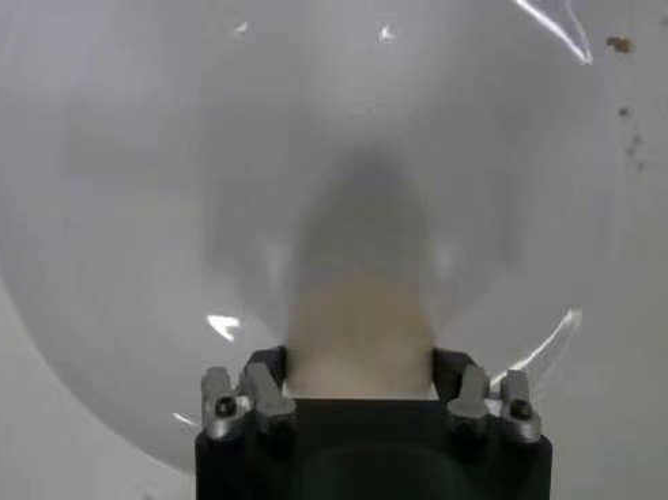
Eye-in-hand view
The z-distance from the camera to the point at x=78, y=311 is 23 cm.
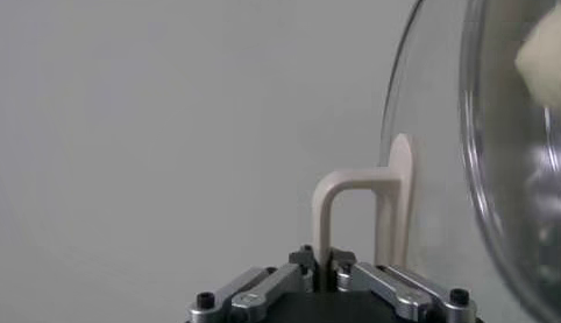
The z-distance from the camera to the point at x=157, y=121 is 57 cm.
